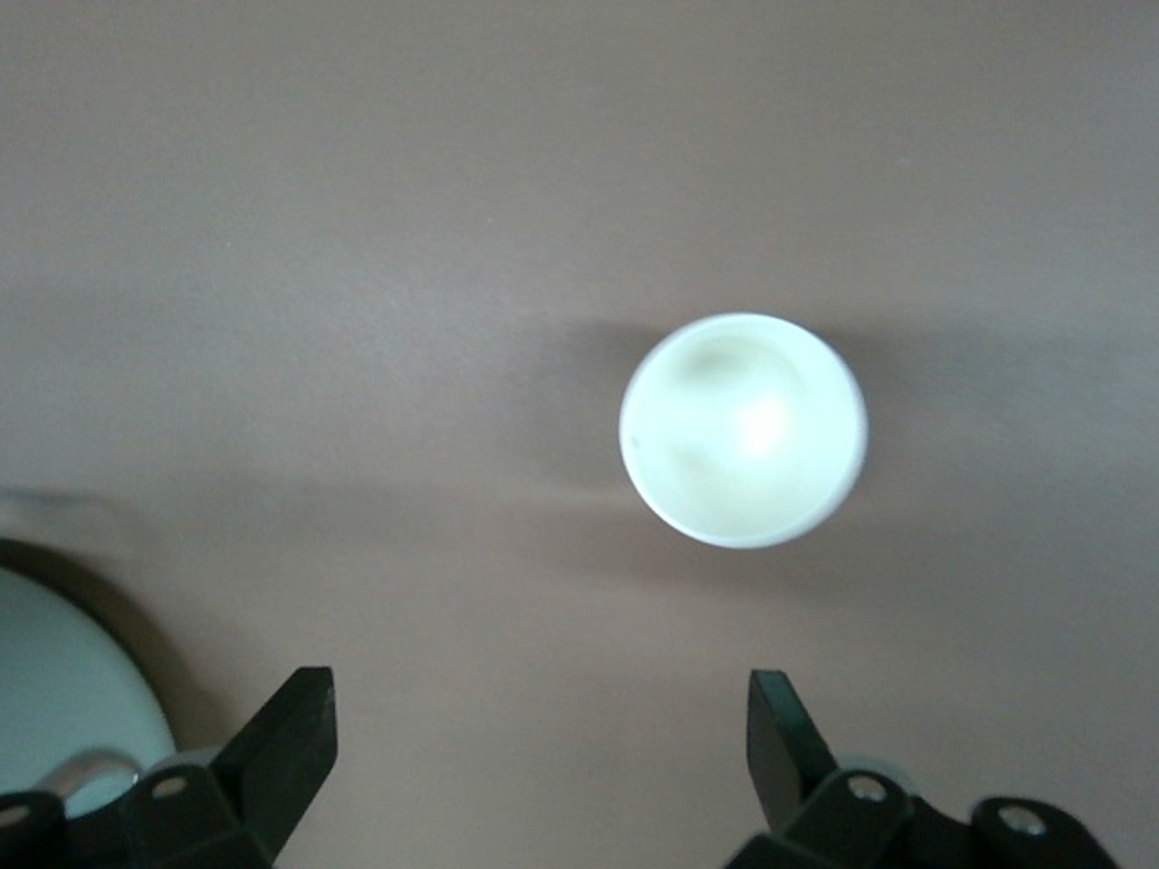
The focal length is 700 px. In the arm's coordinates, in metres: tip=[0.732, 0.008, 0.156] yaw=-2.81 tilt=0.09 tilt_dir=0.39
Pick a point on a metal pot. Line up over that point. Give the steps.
Metal pot: pixel (71, 687)
Where the gripper would land: (593, 544)
Offset right in the picture ≈ -0.224 m
Offset up in the picture ≈ -0.053 m
Picture right, in the arm's axes = (cos(yaw), sin(yaw)) = (cos(-2.81), sin(-2.81)) = (-0.946, -0.326)
Picture up, in the arm's axes = (-sin(yaw), cos(yaw)) = (0.326, -0.946)
Move = offset right × picture right + offset up × picture up = -0.224 × (-0.946, -0.326) + (-0.053) × (0.326, -0.946) = (0.195, 0.123) m
New position = tip + move = (0.732, 0.008) + (0.195, 0.123) = (0.927, 0.131) m
Distance to move = √(0.195² + 0.123²) = 0.231 m
Lined up already (within 0.02 m)? 0.231 ≥ 0.02, so no
